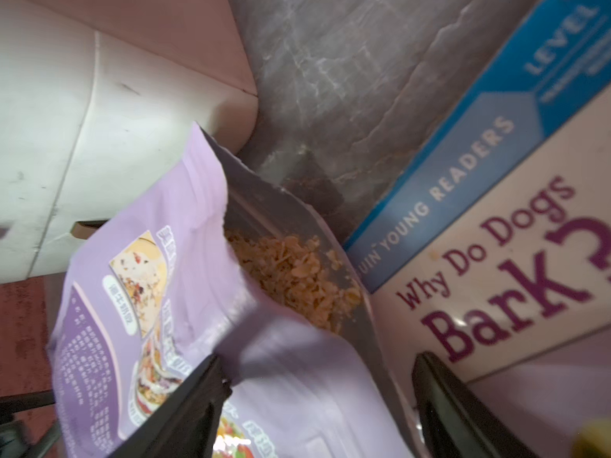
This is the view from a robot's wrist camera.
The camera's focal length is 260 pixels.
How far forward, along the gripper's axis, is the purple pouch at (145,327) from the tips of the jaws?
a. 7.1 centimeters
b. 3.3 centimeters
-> b. 3.3 centimeters
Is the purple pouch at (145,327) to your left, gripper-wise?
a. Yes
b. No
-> a. Yes
